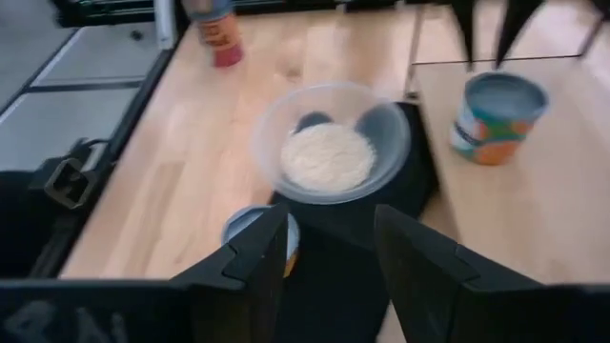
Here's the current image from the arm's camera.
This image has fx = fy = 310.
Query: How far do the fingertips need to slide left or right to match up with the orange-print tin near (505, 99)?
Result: 16.6 cm right.
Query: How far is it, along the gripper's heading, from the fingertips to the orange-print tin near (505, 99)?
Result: 17.7 cm.
